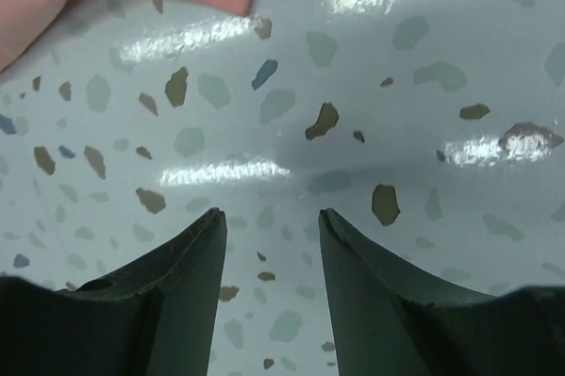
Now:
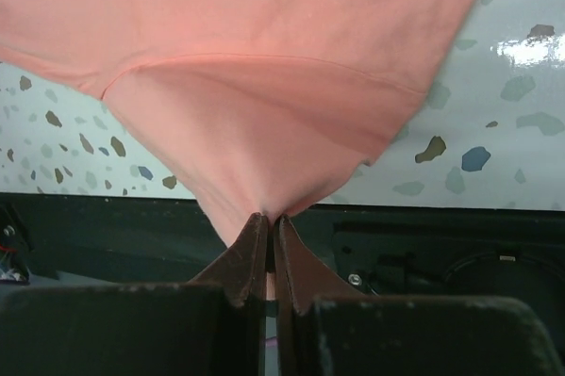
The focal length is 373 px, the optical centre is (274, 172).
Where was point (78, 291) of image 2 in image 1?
on the gripper
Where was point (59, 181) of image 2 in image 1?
out of view
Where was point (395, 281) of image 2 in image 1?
on the gripper
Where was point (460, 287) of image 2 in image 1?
on the gripper
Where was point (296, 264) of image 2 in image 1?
on the gripper
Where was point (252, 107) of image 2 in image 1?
out of view
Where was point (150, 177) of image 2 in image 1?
out of view
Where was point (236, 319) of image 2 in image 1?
on the gripper
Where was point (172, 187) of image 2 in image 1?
out of view
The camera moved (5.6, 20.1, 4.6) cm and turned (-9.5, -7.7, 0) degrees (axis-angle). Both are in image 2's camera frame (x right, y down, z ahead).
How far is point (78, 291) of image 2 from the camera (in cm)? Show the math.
Match in image 1: it moves with the camera, so can't triangulate
Depth by eye ~ 3.3 cm
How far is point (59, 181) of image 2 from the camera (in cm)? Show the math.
Match in image 1: out of view, so can't triangulate
Depth by eye ~ 38.0 cm
